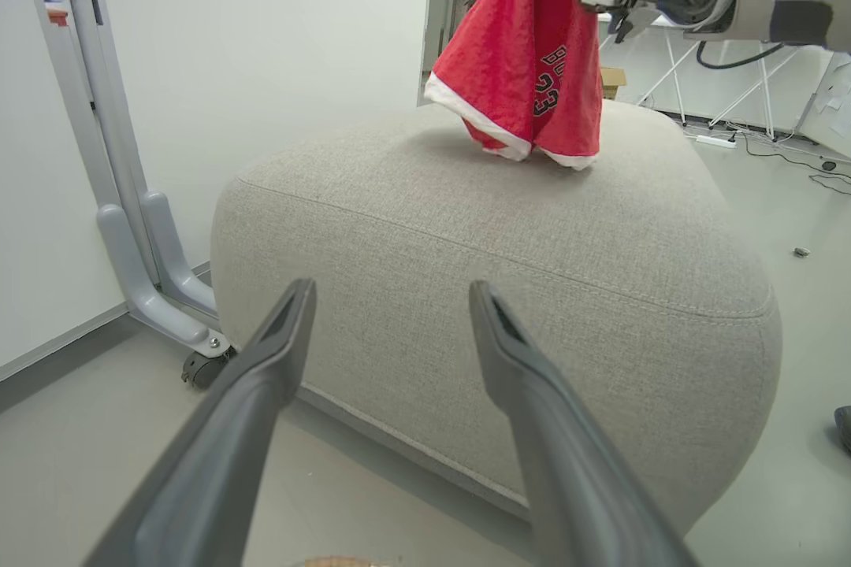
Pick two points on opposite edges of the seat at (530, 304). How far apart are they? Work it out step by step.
Actual span ≈ 51.4 cm
Edges: (211, 265), (781, 335)
Apparent span = √((781 - 211)² + (335 - 265)²) = 574 px
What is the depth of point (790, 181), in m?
1.908
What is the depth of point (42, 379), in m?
0.556
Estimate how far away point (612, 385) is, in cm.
26.9
